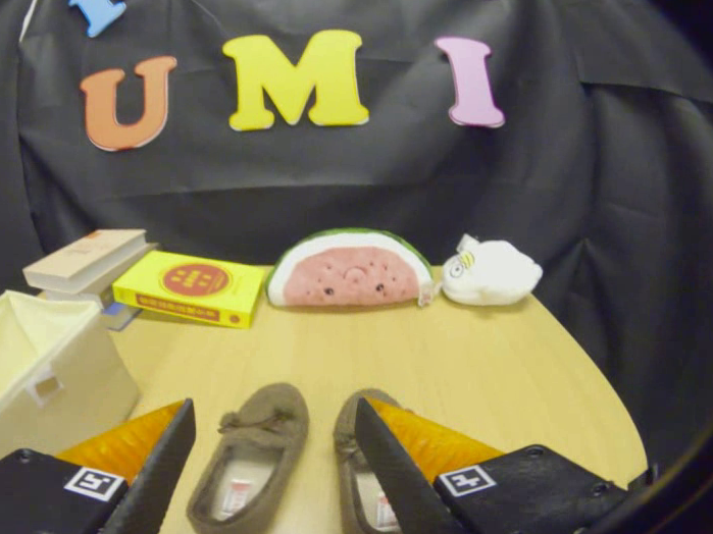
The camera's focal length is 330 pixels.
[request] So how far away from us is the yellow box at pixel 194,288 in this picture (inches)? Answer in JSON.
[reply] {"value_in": 21.1}
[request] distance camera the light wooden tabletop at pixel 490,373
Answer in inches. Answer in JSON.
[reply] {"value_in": 17.3}
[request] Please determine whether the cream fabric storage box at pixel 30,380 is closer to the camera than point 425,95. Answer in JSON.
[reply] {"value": true}
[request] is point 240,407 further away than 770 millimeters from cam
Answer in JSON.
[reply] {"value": false}
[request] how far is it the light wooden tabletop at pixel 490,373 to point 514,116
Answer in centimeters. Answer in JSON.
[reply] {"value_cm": 78.2}
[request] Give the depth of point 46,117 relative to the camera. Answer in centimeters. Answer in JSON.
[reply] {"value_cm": 58.9}
